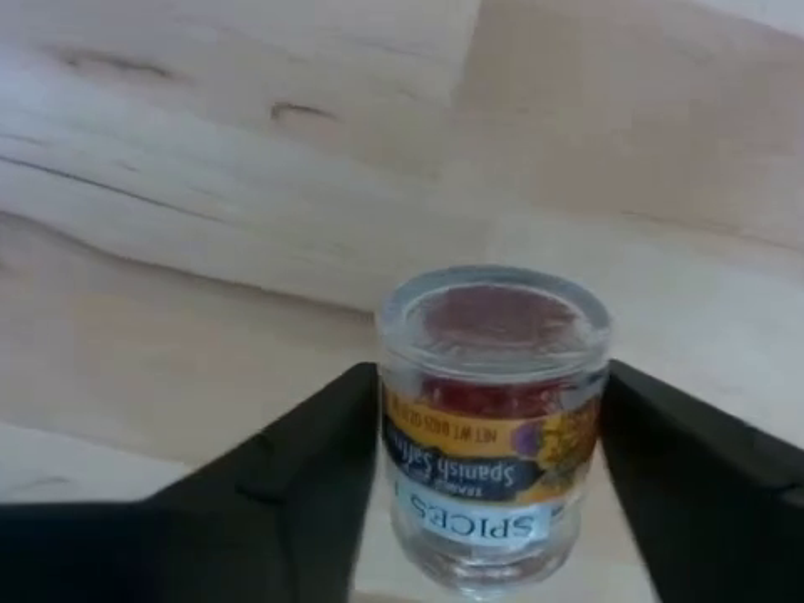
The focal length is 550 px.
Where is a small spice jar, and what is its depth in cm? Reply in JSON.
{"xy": [491, 426], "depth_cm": 8.5}
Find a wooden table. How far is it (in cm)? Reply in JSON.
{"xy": [116, 201], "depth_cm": 11.6}
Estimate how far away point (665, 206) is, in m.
0.112
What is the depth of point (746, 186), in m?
0.110
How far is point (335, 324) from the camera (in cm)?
12.5
